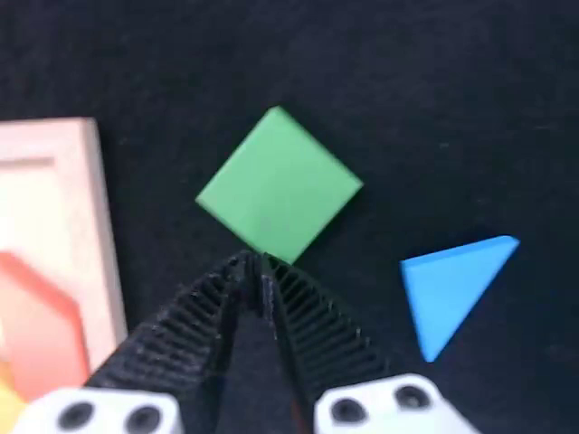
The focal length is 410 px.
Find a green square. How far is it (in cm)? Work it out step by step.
Position in the image: (280, 187)
Edges: (240, 237), (318, 143)
Size in the image = √((318 - 240)² + (237 - 143)²) = 122 px
True size ≈ 3.6 cm
Depth = focal length · true size / size in the image = 410 · 3.6 / 122 = 12.1 cm
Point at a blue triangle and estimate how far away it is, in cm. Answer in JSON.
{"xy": [447, 280], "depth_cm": 12.7}
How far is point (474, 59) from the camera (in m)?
0.122
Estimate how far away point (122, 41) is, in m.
0.123
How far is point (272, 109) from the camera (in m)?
0.118
